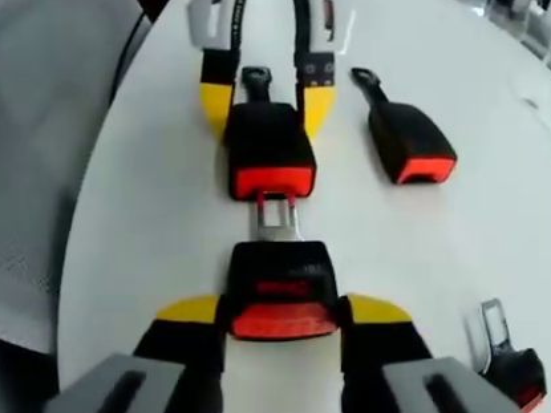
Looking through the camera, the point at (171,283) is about 139 millimeters away.
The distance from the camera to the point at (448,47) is 380 millimeters.
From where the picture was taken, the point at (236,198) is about 167 millimeters away.
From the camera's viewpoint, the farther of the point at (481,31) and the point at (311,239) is the point at (481,31).
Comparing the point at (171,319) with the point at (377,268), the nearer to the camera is the point at (171,319).
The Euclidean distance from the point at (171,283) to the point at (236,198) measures 63 millimeters.
